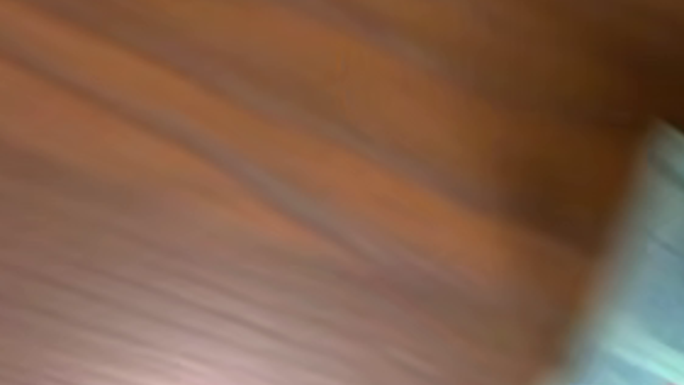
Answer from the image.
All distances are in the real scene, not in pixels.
- the point at (522, 115)–the point at (402, 110) distance: 2.7 cm
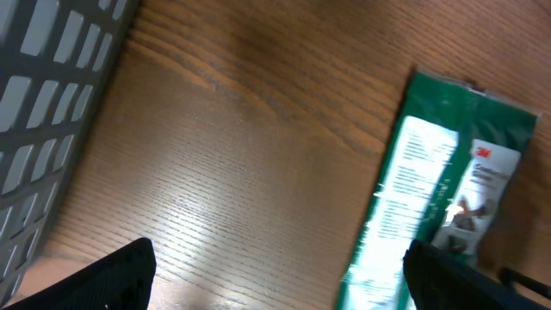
- the point at (86, 55)–the point at (217, 213) distance: 15.8 cm
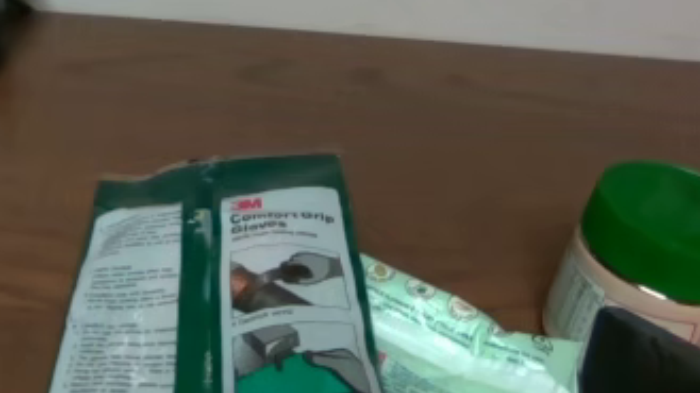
- the point at (62, 200)–the point at (628, 277) distance: 27.7 cm
